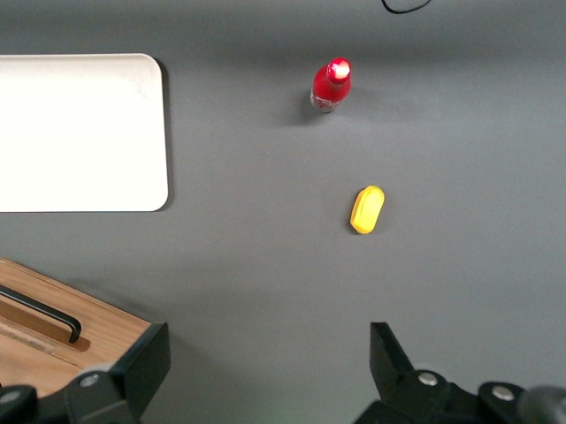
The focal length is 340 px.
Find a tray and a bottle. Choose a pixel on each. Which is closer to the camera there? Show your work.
Tray: pixel (80, 132), depth: about 58.2 cm
Bottle: pixel (332, 84), depth: about 43.5 cm
Depths: 43.5 < 58.2
Closer to the camera: bottle
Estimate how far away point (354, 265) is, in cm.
61.5
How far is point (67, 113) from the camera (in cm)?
57.7
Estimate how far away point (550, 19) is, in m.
0.556
